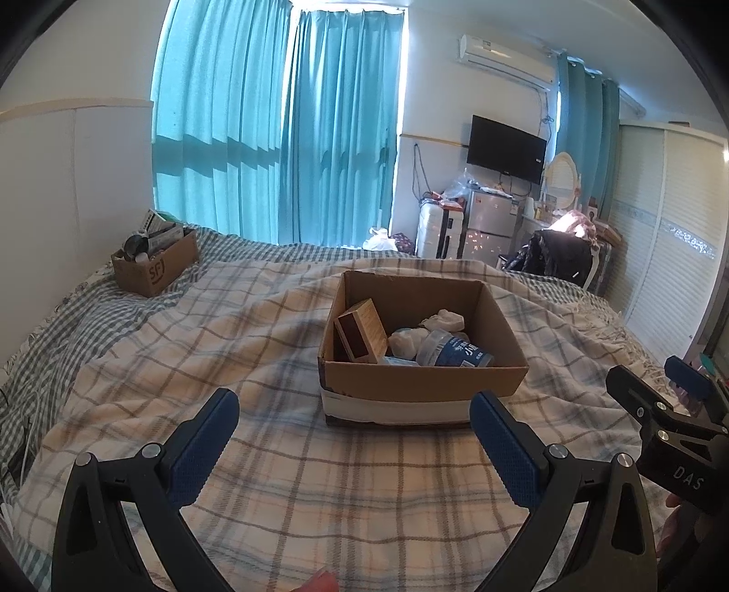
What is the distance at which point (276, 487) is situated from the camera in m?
0.229

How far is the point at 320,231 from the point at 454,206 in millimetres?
1194

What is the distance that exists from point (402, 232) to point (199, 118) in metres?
1.805

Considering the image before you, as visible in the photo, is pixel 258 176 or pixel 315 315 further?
pixel 258 176

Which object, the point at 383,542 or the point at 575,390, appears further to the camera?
the point at 575,390

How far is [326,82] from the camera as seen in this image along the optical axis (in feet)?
5.723

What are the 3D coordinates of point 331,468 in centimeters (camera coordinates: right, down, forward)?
(-2.3, 16.3, 25.9)

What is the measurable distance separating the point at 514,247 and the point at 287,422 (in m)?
2.211

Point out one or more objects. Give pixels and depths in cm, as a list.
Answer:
- small cardboard box (155,264): 51.8 cm
- plaid blanket (255,492): 21.6 cm
- brown packet (362,335): 31.5 cm
- blue label (456,353): 31.6 cm
- open carton (424,378): 25.0 cm
- small fridge (490,223): 184.2 cm

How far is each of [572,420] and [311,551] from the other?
341 mm

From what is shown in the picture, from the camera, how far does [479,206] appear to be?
1792 millimetres

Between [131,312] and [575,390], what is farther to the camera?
[131,312]

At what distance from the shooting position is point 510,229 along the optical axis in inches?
72.55

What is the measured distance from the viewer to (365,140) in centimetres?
202.1

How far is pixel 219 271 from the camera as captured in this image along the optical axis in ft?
1.927

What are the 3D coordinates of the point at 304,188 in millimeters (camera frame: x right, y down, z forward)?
(-422, -1060, 2219)

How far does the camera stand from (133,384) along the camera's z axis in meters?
0.245

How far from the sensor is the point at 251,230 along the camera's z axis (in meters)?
1.713
